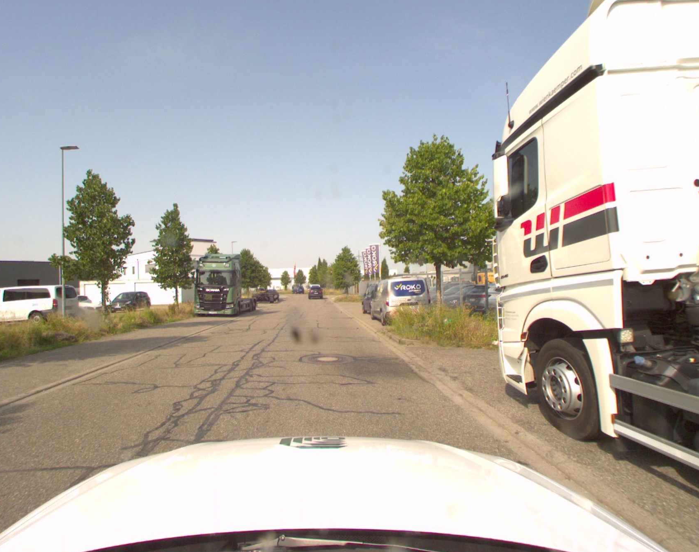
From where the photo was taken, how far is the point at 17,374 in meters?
6.95

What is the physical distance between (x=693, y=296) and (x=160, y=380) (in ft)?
22.4

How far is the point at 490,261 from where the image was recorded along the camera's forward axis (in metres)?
5.41

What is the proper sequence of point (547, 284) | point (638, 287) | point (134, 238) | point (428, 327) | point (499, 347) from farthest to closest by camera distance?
point (134, 238) > point (428, 327) > point (499, 347) > point (547, 284) > point (638, 287)

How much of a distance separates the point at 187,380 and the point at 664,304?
6.21 m

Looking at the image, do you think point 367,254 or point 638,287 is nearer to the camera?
point 638,287

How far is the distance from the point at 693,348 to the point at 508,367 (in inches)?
78.6

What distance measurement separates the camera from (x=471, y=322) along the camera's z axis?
9.64 m

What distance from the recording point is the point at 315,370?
23.8ft

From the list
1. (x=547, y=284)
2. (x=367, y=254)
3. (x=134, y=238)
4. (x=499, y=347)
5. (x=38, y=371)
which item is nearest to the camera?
(x=547, y=284)

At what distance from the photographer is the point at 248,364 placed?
7834mm

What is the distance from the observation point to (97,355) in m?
9.08

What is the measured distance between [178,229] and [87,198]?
820cm

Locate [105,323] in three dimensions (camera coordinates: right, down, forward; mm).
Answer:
(-9254, 1766, 14129)

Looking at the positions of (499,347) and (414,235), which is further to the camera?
(414,235)

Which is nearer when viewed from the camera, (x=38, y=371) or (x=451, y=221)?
(x=38, y=371)

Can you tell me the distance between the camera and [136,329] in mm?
15259

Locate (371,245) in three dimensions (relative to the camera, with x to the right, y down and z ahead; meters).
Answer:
(2.07, -3.29, 43.68)

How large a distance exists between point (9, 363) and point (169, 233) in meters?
14.4

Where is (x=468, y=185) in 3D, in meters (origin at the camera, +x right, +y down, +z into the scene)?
(2.73, -2.10, 9.86)

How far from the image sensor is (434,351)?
8.92 metres

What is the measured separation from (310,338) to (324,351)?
2527 millimetres

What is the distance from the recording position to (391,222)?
11.0 meters
